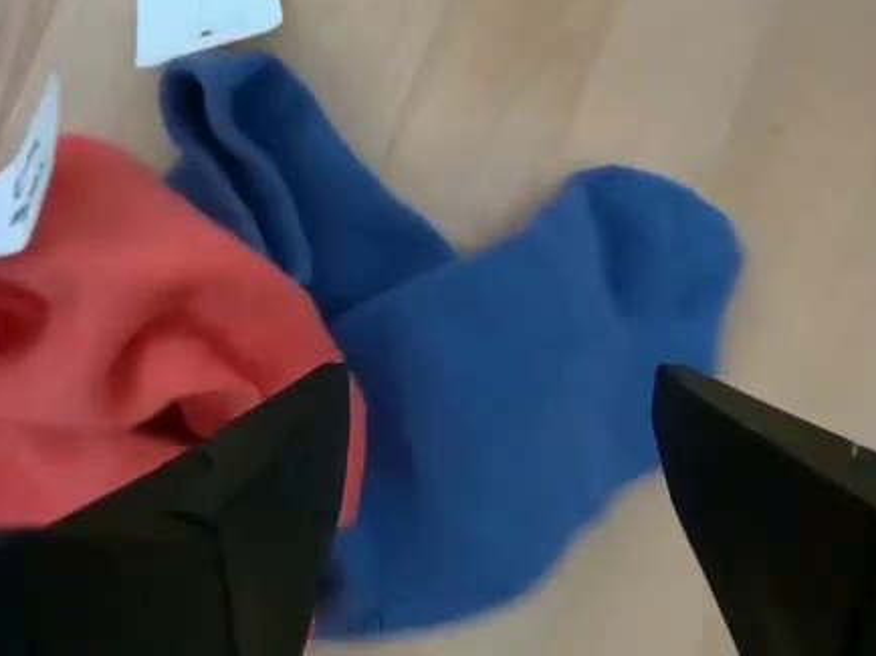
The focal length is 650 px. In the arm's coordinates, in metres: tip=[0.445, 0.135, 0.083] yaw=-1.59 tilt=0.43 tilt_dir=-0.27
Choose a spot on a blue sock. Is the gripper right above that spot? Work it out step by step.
Blue sock: pixel (505, 394)
Where the gripper would land: (457, 376)
Error right in the picture ≈ 0.013 m
Error up in the picture ≈ -0.005 m
Picture right, in the arm's axes = (cos(yaw), sin(yaw)) = (cos(-1.59), sin(-1.59)) = (-0.019, -1.000)
Picture up, in the arm's axes = (-sin(yaw), cos(yaw)) = (1.000, -0.019)
Move = error right · picture right + error up · picture up = 0.013 · (-0.019, -1.000) + (-0.005) · (1.000, -0.019) = (-0.005, -0.013) m
Target = tip + move = (0.445, 0.135) + (-0.005, -0.013) = (0.440, 0.122) m
Distance to move = √((-0.005)² + (-0.013)²) = 0.014 m
Lined up (within 0.02 m)? 0.014 < 0.02, so yes
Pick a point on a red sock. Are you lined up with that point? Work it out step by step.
Red sock: pixel (23, 356)
Where the gripper would land: (457, 376)
Error right in the picture ≈ -0.095 m
Error up in the picture ≈ 0.007 m
Picture right, in the arm's axes = (cos(yaw), sin(yaw)) = (cos(-1.59), sin(-1.59)) = (-0.019, -1.000)
Picture up, in the arm's axes = (-sin(yaw), cos(yaw)) = (1.000, -0.019)
Move = error right · picture right + error up · picture up = -0.095 · (-0.019, -1.000) + 0.007 · (1.000, -0.019) = (0.009, 0.095) m
Target = tip + move = (0.445, 0.135) + (0.009, 0.095) = (0.454, 0.230) m
Distance to move = √(0.009² + 0.095²) = 0.095 m
Lined up (within 0.02 m)? 0.095 ≥ 0.02, so no
